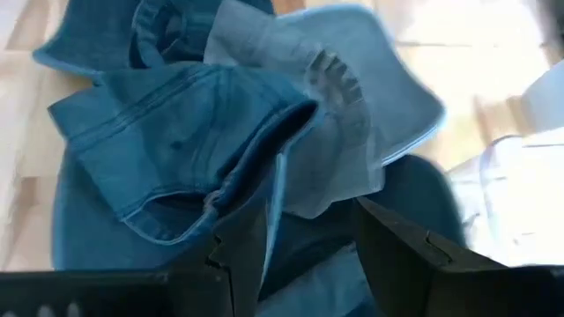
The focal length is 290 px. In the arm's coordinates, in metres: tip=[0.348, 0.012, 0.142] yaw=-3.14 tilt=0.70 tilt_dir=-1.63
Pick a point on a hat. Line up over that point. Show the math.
Hat: pixel (323, 44)
Spot straight below the gripper: (289, 236)
Error right in the picture ~ 0.030 m
Error up in the picture ~ 0.181 m
Picture right, in the arm's axes = (cos(yaw), sin(yaw)) = (cos(-3.14), sin(-3.14)) = (-1.000, -0.002)
Picture up, in the arm's axes = (-sin(yaw), cos(yaw)) = (0.002, -1.000)
Move = error right * picture right + error up * picture up = 0.030 * (-1.000, -0.002) + 0.181 * (0.002, -1.000) = (-0.030, -0.181) m
New position = tip + move = (0.348, 0.012) + (-0.030, -0.181) = (0.318, -0.169) m
Length of the move = sqrt((-0.030)**2 + (-0.181)**2) = 0.183 m
Lined up before moving (within 0.02 m)? 0.183 >= 0.02, so no
